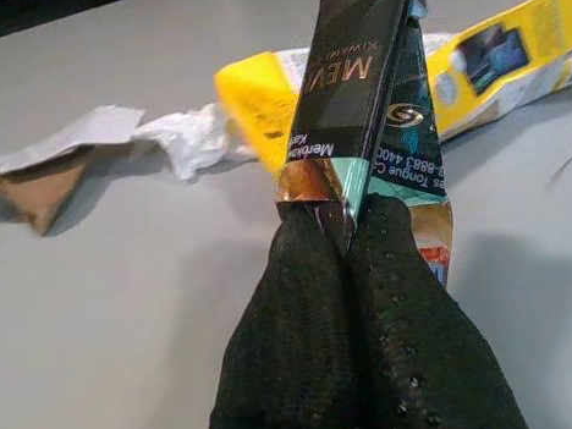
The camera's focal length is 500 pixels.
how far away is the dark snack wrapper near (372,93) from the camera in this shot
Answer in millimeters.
~97 millimeters
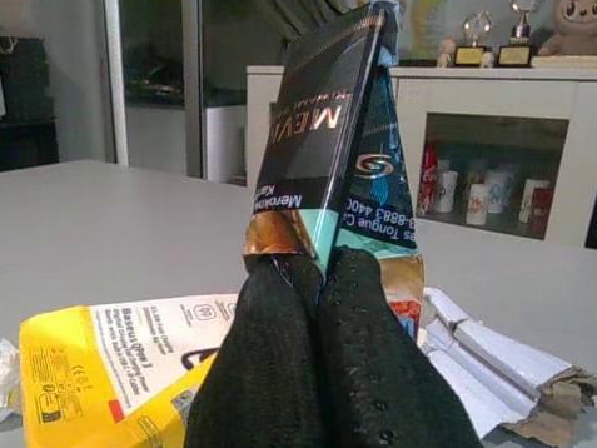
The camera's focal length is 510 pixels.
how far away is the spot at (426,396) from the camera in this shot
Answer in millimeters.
~63 millimeters
